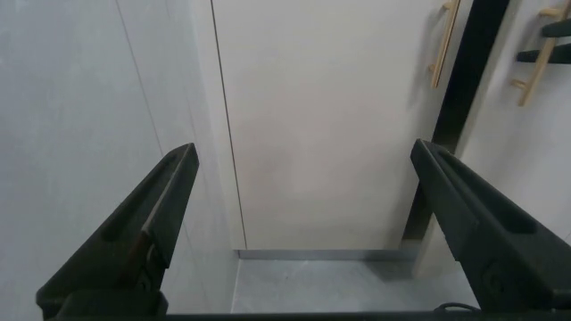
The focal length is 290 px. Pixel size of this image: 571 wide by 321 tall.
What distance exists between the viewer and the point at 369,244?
754 millimetres

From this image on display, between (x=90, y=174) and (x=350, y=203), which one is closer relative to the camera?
(x=90, y=174)

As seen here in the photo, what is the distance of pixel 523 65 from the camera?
0.471 m

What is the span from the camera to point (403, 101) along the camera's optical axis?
52.9 cm

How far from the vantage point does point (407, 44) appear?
0.474m

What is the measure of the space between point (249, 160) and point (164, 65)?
28.0 centimetres

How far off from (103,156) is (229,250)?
51.2 centimetres

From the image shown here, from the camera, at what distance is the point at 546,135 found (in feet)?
1.819

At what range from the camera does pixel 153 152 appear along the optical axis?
13.10 inches

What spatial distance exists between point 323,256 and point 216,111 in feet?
1.663

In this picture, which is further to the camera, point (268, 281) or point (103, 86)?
point (268, 281)

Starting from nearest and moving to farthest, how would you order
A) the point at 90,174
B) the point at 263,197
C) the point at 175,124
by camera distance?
the point at 90,174, the point at 175,124, the point at 263,197

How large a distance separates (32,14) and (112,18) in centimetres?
8.7

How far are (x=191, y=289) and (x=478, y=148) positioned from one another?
1.920 ft

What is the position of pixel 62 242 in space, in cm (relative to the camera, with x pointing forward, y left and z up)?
(20.3, 15.6, -5.5)

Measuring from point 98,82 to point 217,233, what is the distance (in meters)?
0.414

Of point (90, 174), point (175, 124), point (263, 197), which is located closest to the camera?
point (90, 174)

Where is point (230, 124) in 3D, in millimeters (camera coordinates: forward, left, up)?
(556, 101, 77)

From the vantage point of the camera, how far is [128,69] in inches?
11.27

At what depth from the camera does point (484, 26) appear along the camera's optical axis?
45.6 cm

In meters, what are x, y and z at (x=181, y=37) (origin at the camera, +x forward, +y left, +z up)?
(0.411, 0.145, 0.181)

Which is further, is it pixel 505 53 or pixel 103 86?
pixel 505 53

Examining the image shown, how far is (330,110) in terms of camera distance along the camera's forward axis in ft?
1.771
